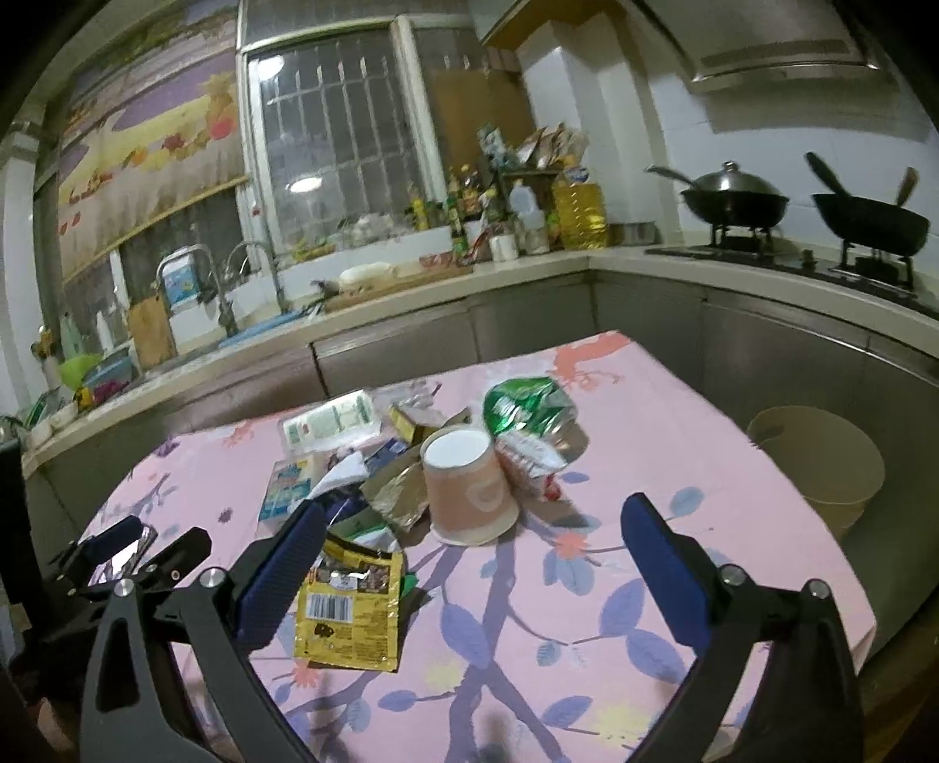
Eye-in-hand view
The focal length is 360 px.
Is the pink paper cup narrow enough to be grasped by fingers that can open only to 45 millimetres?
no
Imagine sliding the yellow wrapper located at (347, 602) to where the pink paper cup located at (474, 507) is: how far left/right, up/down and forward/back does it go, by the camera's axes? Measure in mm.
93 right, 67 up, 42 forward
